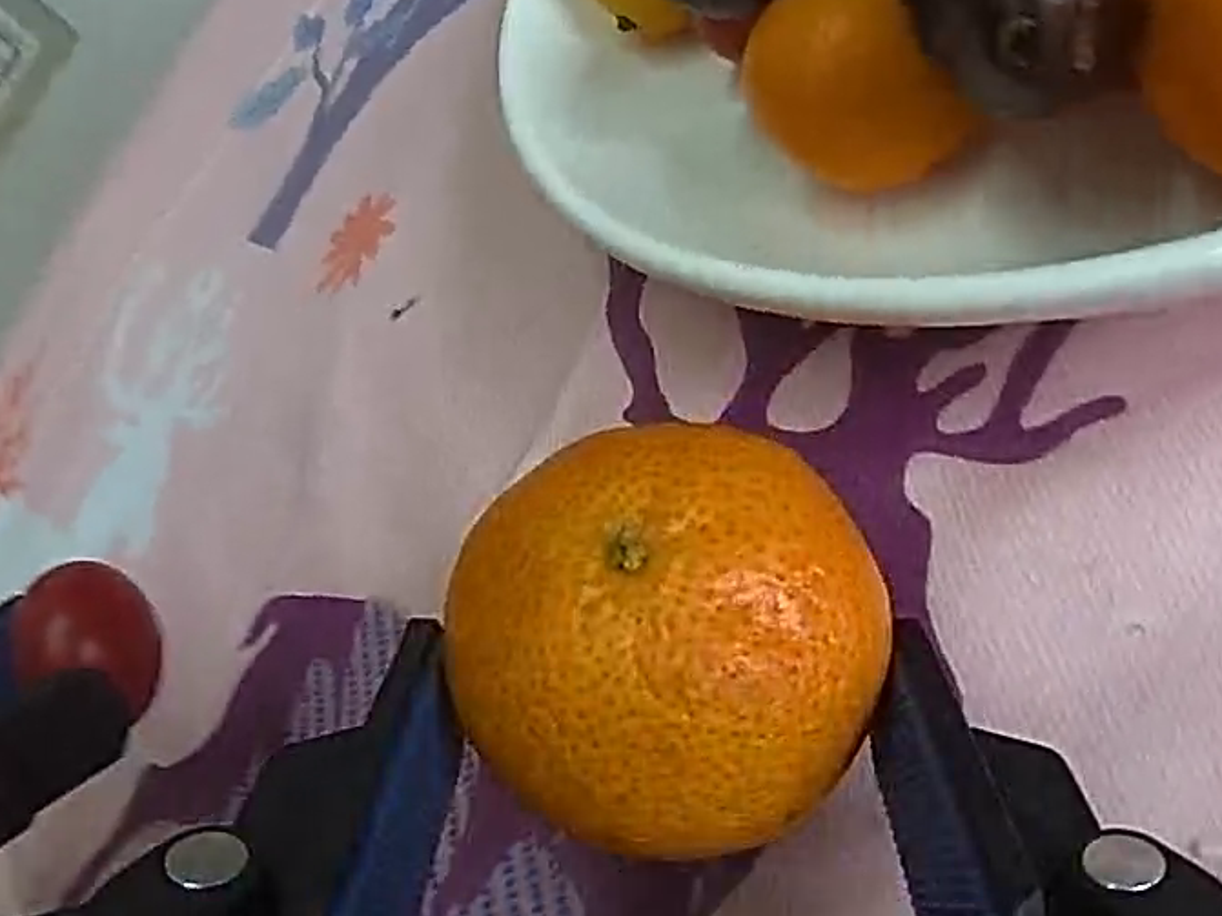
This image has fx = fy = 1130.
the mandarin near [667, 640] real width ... 45 mm.
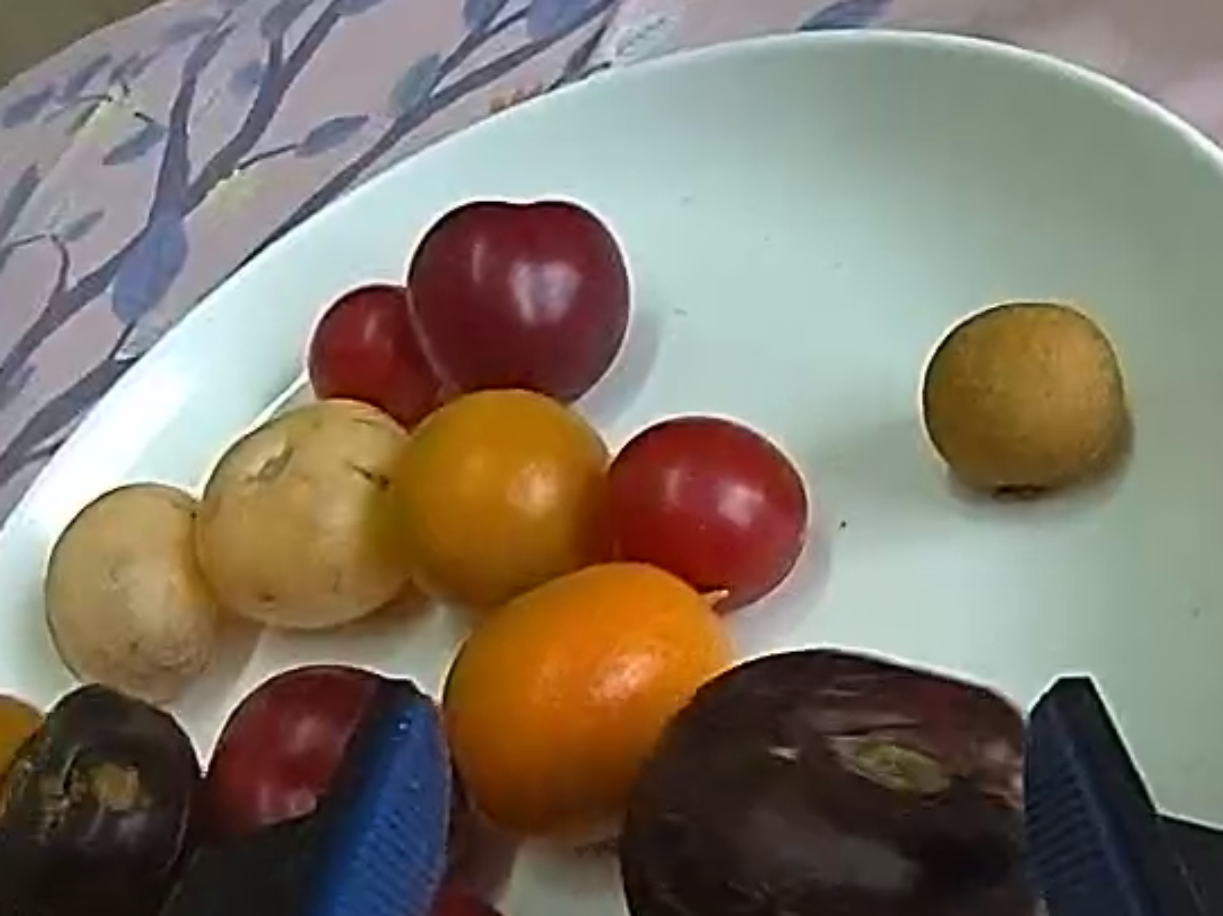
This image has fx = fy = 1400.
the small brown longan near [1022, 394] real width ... 30 mm.
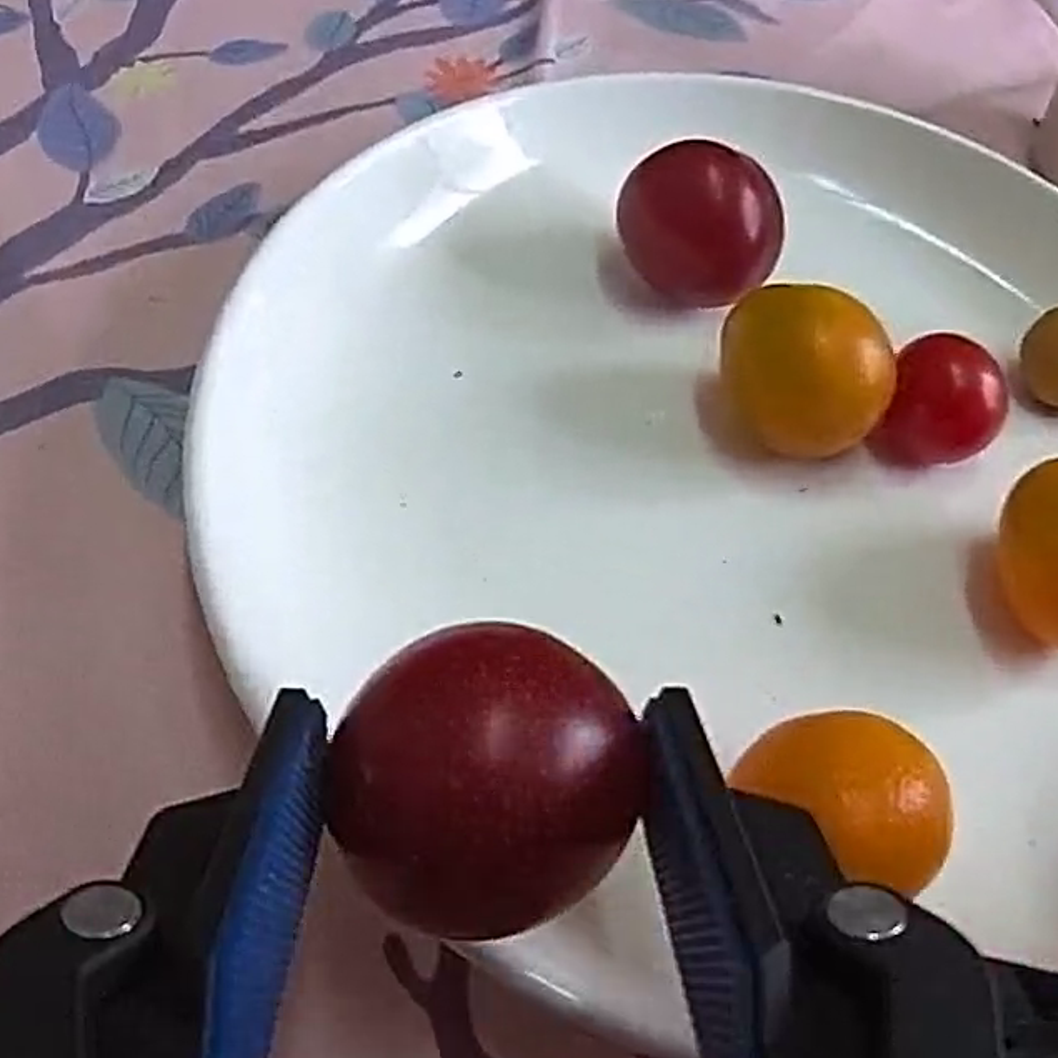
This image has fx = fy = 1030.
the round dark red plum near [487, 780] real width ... 38 mm.
